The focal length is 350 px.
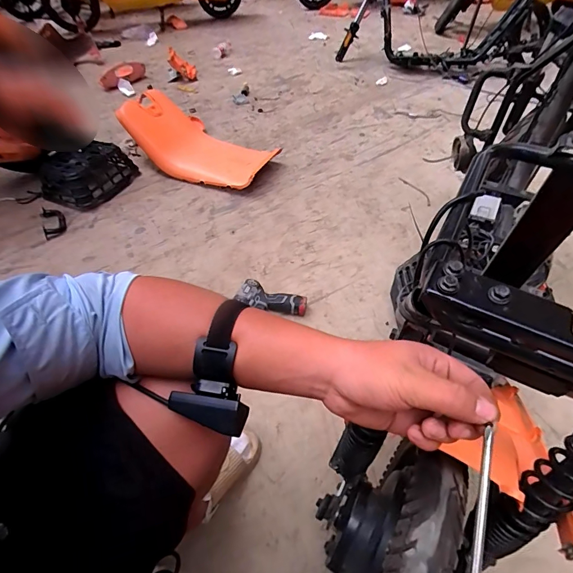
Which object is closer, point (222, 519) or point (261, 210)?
point (222, 519)

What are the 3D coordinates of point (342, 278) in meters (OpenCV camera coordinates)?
(0.185, -0.025, 1.152)

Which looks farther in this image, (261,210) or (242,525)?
(261,210)

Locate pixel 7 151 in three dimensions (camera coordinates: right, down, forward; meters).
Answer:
(-0.992, -0.482, 1.243)

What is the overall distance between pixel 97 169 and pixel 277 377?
4.764 ft

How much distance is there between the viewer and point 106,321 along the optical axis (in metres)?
0.322

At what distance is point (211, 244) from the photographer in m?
1.270

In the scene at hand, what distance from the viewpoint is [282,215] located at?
4.510 feet

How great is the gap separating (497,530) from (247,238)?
1056 millimetres

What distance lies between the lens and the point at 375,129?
1.874 metres

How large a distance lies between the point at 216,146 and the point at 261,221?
0.479m

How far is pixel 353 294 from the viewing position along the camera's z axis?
111.2 cm

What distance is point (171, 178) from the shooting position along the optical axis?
152.0 cm

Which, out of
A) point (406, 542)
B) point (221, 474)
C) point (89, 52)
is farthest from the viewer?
point (89, 52)

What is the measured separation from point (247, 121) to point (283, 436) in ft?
5.496

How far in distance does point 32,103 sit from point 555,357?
1.647 m

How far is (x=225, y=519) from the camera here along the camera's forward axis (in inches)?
28.44

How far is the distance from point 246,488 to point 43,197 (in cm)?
135.6

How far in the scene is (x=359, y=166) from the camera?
1628 mm

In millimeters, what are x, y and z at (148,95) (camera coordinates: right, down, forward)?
(-597, -830, 1517)

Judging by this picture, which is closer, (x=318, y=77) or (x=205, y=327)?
(x=205, y=327)

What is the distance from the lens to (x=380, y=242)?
1.278 meters

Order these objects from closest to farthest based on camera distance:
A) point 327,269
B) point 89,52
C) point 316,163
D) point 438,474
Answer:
1. point 438,474
2. point 327,269
3. point 316,163
4. point 89,52
